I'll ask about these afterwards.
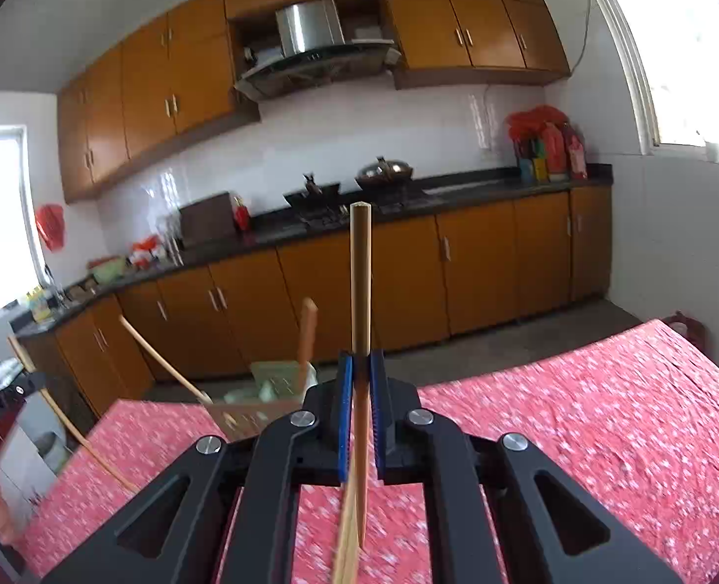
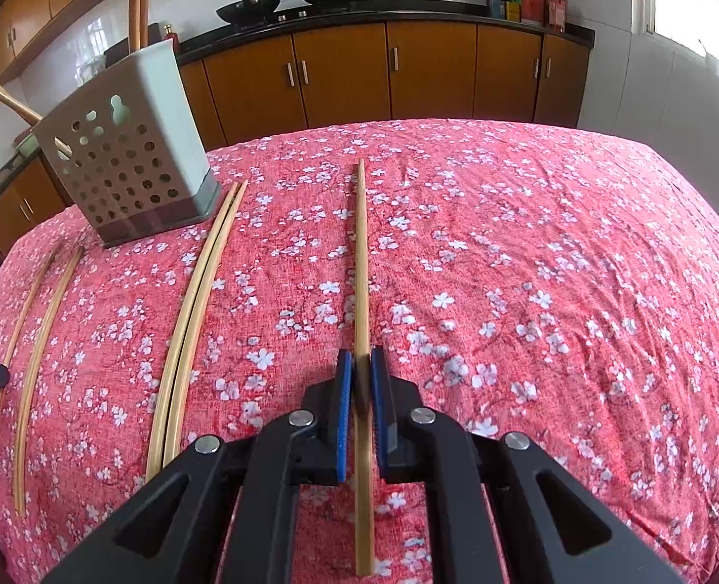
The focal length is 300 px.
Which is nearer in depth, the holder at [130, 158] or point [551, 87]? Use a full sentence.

Weighing the holder at [130, 158] against point [551, 87] for camera distance, the nearer is the holder at [130, 158].

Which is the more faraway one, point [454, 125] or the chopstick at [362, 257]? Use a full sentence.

As for point [454, 125] and the chopstick at [362, 257], the farther away is point [454, 125].

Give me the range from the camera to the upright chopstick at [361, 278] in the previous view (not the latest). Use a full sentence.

The upright chopstick at [361, 278] in the previous view (not the latest) is at a depth of 0.1 m.

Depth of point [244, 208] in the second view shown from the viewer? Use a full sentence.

Point [244, 208] in the second view shown lies at roughly 0.2 m from the camera.

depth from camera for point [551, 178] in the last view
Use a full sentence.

The range from the camera to point [551, 178] in the last view is 0.2 m.

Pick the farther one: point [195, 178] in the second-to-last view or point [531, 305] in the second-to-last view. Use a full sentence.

Between point [531, 305] in the second-to-last view and point [195, 178] in the second-to-last view, the one that lies farther from the camera is point [195, 178] in the second-to-last view.

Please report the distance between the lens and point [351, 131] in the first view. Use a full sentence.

Along the camera's viewing axis, point [351, 131] in the first view is 1.7 m out.

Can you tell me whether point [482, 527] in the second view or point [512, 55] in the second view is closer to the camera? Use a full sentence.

Between point [482, 527] in the second view and point [512, 55] in the second view, the one that comes first in depth is point [482, 527] in the second view.

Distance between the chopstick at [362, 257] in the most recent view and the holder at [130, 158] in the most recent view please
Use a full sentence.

The holder at [130, 158] in the most recent view lies at a distance from the chopstick at [362, 257] in the most recent view of about 0.2 m.

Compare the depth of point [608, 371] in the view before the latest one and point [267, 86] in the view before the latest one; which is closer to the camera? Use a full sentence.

Between point [608, 371] in the view before the latest one and point [267, 86] in the view before the latest one, the one closer to the camera is point [608, 371] in the view before the latest one.

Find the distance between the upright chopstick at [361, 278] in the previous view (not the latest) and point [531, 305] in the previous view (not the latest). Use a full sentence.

distance from the upright chopstick at [361, 278] in the previous view (not the latest) to point [531, 305] in the previous view (not the latest) is roughly 1.7 m

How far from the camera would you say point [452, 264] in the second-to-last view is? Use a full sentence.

Point [452, 264] in the second-to-last view sits 1.4 m from the camera.

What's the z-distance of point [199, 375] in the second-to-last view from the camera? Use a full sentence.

The camera's distance to point [199, 375] in the second-to-last view comes out to 1.7 m.

